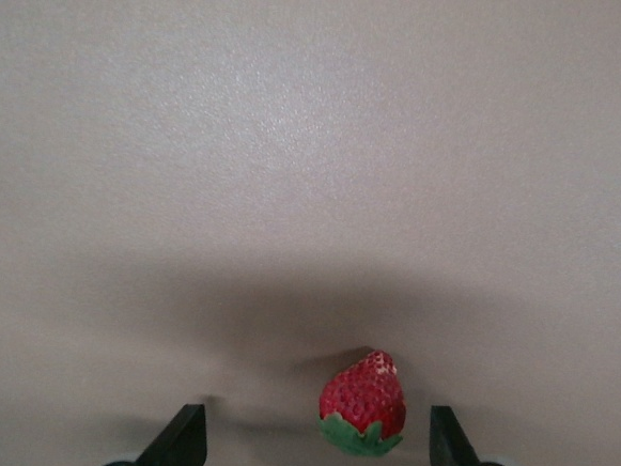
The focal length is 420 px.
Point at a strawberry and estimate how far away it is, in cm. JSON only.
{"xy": [360, 421], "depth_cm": 13.9}
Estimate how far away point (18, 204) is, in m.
0.141
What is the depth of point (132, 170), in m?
0.143
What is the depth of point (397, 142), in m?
0.151
